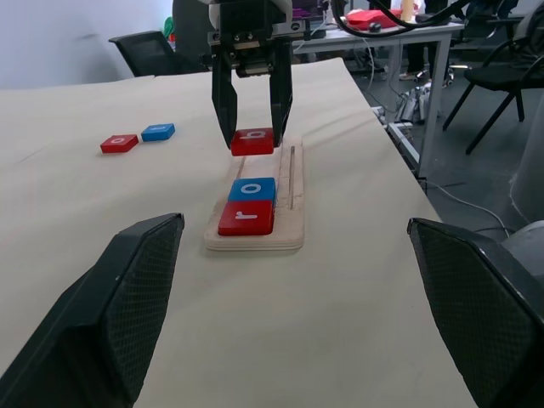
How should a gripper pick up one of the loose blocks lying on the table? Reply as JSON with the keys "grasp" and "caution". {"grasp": "Come down from above and close the fingers on two opposite sides of the block", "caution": "Avoid bumping the other loose block next to it"}
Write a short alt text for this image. Robot gripper placing blocks on a wooden board
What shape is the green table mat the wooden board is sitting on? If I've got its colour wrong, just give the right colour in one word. Beige
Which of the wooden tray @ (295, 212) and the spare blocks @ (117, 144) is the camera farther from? spare blocks
